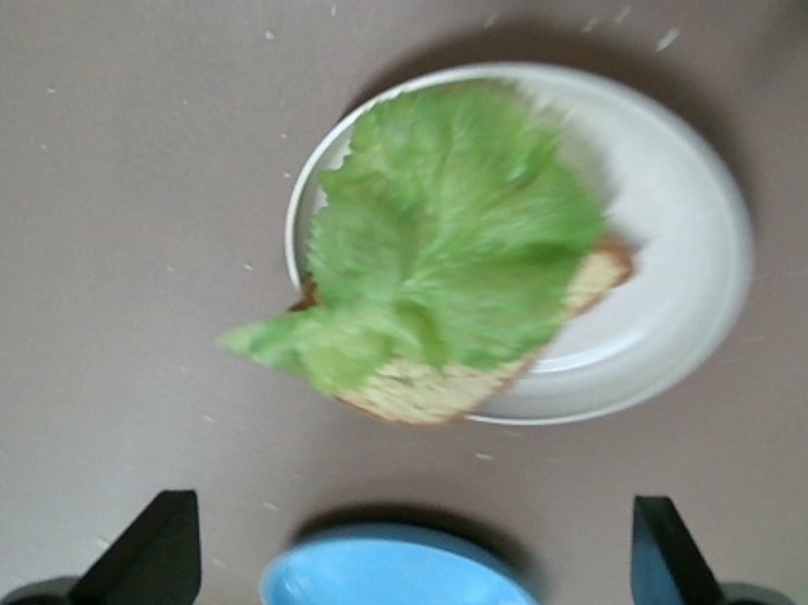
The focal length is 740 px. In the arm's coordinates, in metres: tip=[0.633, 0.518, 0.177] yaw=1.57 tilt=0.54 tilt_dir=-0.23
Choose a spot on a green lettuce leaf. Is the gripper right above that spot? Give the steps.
Green lettuce leaf: at (456, 226)
Where the gripper would land: (486, 186)
Error right in the picture ≈ -0.010 m
Error up in the picture ≈ -0.014 m
Picture right, in the arm's axes = (cos(yaw), sin(yaw)) = (cos(1.57), sin(1.57)) = (0.001, 1.000)
Picture up, in the arm's axes = (-sin(yaw), cos(yaw)) = (-1.000, 0.001)
Move = error right × picture right + error up × picture up = -0.010 × (0.001, 1.000) + (-0.014) × (-1.000, 0.001) = (0.014, -0.010) m
Goal = tip + move = (0.633, 0.518) + (0.014, -0.010) = (0.647, 0.508) m
Distance to move = √(0.014² + (-0.010)²) = 0.017 m
Lined up (within 0.02 m)? 0.017 < 0.02, so yes
